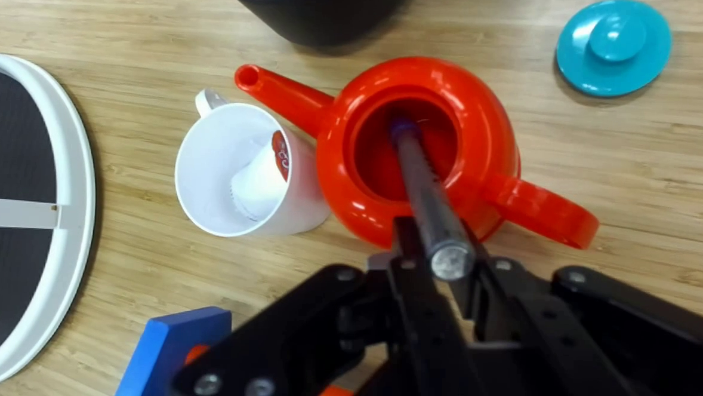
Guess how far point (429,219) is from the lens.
around 14.9 centimetres
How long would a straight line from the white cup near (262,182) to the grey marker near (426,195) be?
around 13.1 centimetres
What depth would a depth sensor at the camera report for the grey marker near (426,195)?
around 16.4 centimetres
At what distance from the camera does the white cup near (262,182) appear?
around 26.5 centimetres
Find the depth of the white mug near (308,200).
around 24.5 centimetres
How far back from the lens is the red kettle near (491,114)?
around 19.3 centimetres
